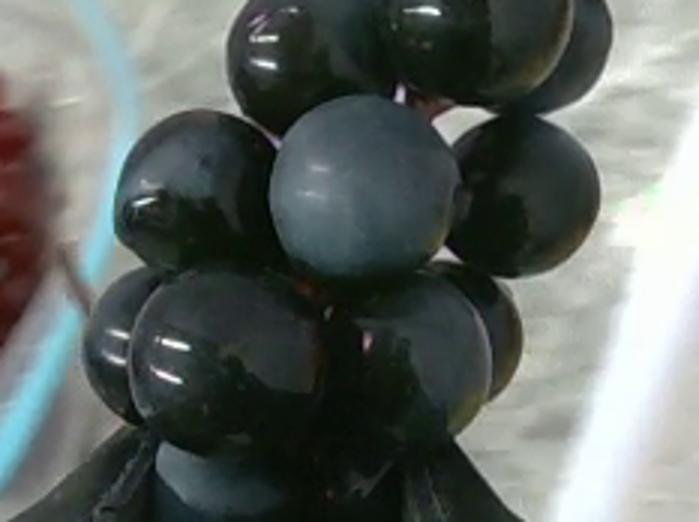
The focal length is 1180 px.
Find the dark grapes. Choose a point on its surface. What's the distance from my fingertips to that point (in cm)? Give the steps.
Where the fingertips would meet: at (286, 434), depth ≈ 14.9 cm
Dark grapes: at (352, 205), depth ≈ 10.9 cm
Forward = object depth - fingertip depth = 10.9 - 14.9 = -4.0 cm
Right of the fingertips ≈ 0.7 cm
Down from the fingertips ≈ -2.6 cm
Total distance = √(forward² + right² + down²) = √((-4.0)² + 0.7² + (-2.6)²) = 4.8 cm
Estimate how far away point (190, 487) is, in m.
0.118
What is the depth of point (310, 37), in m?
0.118
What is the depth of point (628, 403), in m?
0.231
